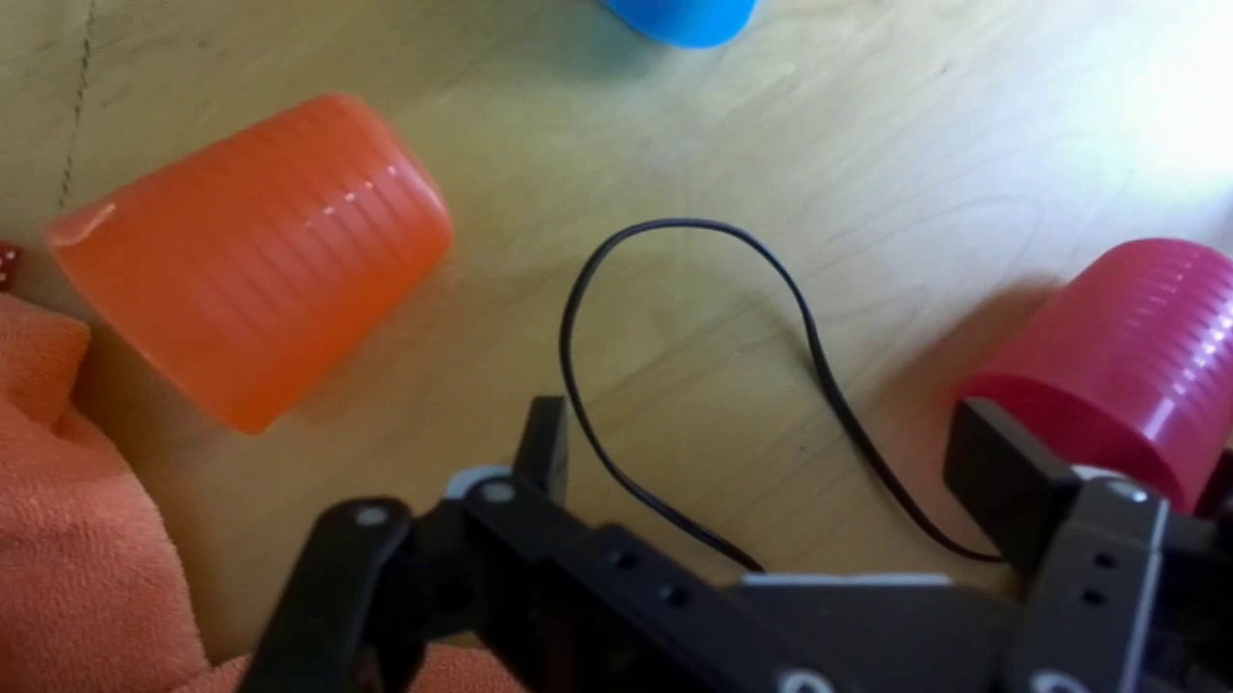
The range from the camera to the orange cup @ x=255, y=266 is 17.9 cm.
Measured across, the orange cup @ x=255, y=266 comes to 8.6 cm.
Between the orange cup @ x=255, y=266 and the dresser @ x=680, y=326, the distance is 14.2 cm.
